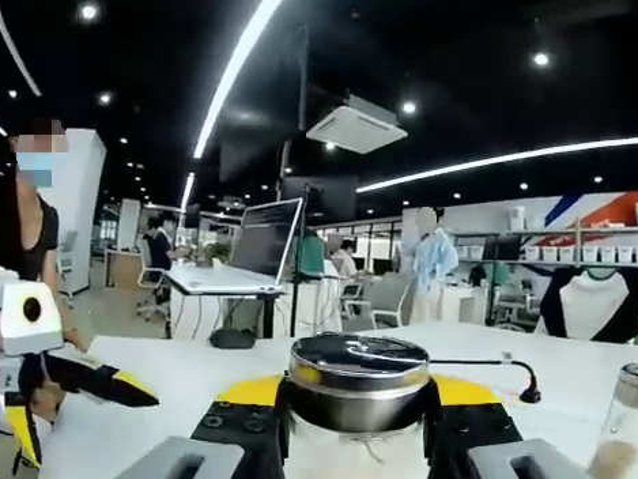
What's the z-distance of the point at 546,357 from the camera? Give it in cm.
It's about 49.2 centimetres away.
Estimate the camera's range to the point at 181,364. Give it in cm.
The depth is 41.9 centimetres.
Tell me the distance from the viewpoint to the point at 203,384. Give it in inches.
I'd estimate 14.2 inches.
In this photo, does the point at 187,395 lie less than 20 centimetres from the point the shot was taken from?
No
